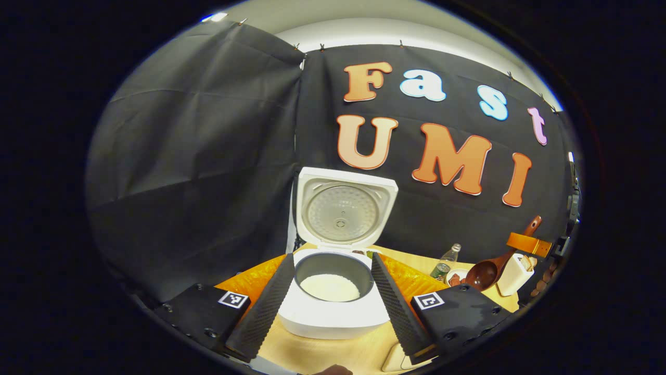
Where along the depth axis is pixel (x=423, y=171), counting from the camera? A rough figure will do.

Approximately 677 millimeters

Where along the depth axis is pixel (x=402, y=97), counting from the camera? A rough figure will do.

Approximately 650 millimeters

Where along the depth axis is pixel (x=335, y=162), counting from the camera? A rough figure will do.

Approximately 930 millimeters

Where along the depth axis is pixel (x=223, y=86), counting from the camera? A rough figure will do.

Approximately 466 millimeters

Where along the depth axis is pixel (x=387, y=203), counting from the camera? A rough figure will do.

Approximately 380 millimeters

Where along the depth axis is pixel (x=320, y=83), counting from the camera? A rough figure will do.

Approximately 839 millimeters

